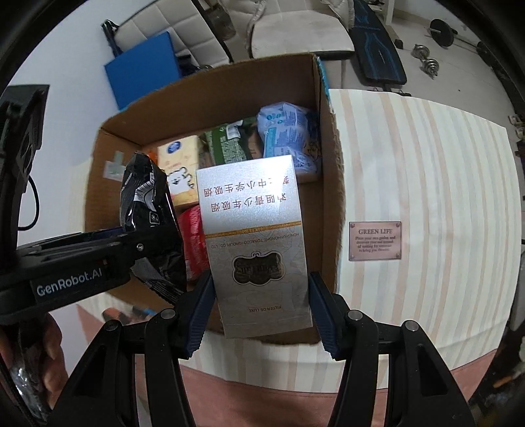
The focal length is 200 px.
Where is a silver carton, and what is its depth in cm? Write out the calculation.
Location: (253, 236)
Endpoints: (208, 255), (303, 241)
Size in pixels = √((303 - 208)² + (255 - 241)²) = 96 px
Physical size ≈ 4.8 cm
Depth = focal length · physical size / size in pixels = 200 · 4.8 / 96 = 10.0 cm
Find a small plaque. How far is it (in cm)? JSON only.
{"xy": [375, 240], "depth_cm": 21.2}
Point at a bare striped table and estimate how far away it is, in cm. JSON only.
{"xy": [427, 184], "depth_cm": 19.1}
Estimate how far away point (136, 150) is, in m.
0.295
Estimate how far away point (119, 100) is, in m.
0.518
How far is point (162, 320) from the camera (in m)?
0.065
